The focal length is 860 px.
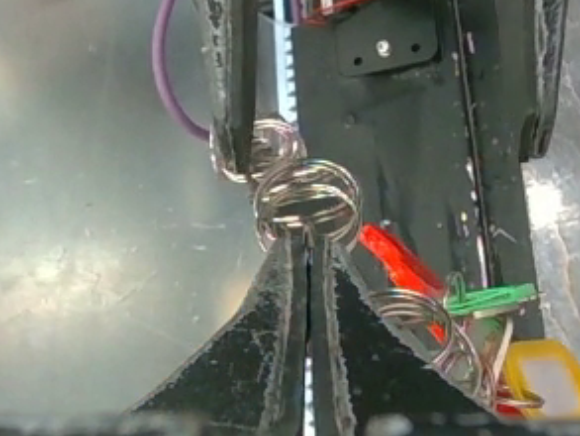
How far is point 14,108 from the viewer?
0.69 metres

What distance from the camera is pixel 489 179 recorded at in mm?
527

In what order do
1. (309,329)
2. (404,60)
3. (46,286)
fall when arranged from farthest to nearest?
(46,286) → (404,60) → (309,329)

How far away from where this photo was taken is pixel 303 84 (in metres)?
0.59

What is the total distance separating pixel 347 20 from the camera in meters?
0.58

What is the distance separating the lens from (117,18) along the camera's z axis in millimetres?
671

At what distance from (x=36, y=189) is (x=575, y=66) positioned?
0.41 m

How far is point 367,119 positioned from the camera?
0.56 meters

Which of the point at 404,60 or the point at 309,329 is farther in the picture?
the point at 404,60

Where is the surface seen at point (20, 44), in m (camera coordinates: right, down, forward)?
(-0.223, -0.145, 0.708)

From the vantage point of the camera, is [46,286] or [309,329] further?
[46,286]

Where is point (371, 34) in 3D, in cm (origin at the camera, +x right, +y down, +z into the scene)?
(5.5, -12.4, 56.7)

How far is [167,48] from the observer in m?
0.64

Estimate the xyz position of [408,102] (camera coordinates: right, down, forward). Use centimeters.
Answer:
(7.8, -7.6, 55.3)

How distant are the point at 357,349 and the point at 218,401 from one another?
0.02 m

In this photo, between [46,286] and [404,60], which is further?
[46,286]

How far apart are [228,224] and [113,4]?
21.7cm

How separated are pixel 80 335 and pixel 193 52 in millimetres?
221

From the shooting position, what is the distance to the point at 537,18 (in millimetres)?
141

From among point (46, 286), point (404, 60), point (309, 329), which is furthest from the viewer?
point (46, 286)

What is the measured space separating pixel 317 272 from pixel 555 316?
0.40 metres

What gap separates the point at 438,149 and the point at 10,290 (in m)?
0.34

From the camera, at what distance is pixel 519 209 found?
516mm
